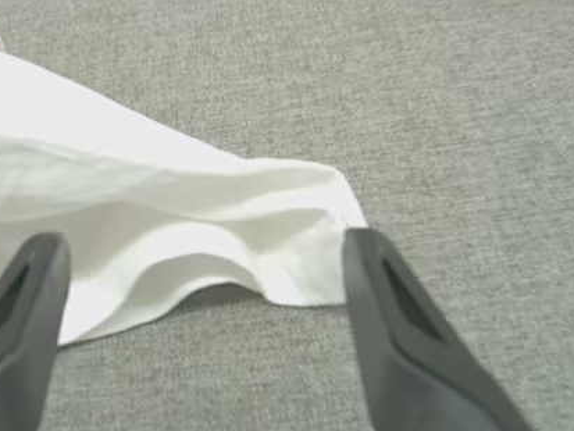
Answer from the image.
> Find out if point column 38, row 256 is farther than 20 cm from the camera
no
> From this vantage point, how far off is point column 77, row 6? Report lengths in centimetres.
The camera sees point column 77, row 6 at a depth of 22.6 cm.
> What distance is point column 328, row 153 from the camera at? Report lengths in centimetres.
The camera is separated from point column 328, row 153 by 18.1 cm.
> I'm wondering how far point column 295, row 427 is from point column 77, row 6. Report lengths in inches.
The direct distance between point column 77, row 6 and point column 295, row 427 works out to 6.3 in.
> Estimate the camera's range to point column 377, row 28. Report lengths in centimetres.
The z-distance from the camera to point column 377, row 28 is 21.1 cm.
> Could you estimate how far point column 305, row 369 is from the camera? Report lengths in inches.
From the viewpoint of this photo, point column 305, row 369 is 5.8 in away.
